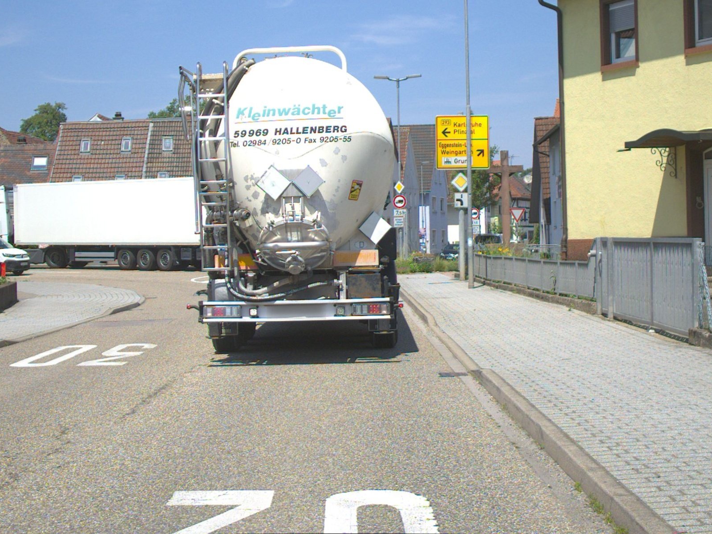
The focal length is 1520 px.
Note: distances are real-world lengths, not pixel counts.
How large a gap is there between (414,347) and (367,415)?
307 inches

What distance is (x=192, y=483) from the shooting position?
9.58m

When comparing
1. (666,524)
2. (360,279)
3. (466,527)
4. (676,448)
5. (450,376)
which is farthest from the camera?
(360,279)

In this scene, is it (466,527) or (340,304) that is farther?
(340,304)

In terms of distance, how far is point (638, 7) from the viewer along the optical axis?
106 ft

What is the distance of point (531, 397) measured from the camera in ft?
43.9

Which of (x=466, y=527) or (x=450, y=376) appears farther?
(x=450, y=376)

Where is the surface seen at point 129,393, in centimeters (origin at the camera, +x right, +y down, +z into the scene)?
(-230, 128, 1547)

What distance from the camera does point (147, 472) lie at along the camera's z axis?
32.7 feet

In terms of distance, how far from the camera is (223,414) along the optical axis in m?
13.5

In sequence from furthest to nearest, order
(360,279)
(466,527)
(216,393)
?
(360,279) → (216,393) → (466,527)

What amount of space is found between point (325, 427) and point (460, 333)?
1118cm

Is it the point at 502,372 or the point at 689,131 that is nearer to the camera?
the point at 502,372

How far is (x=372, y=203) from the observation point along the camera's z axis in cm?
1828

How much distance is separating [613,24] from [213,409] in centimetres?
2129

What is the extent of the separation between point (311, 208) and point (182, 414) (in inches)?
186

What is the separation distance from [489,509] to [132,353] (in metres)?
13.0

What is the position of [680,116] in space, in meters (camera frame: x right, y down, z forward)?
(6.55, -3.03, 30.90)

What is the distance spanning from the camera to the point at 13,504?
28.8ft

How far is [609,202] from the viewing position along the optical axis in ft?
109

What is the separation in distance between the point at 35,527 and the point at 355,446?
354cm

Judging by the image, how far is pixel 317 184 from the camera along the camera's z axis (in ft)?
59.0

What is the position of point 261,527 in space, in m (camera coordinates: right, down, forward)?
(-0.50, 1.36, 8.05)
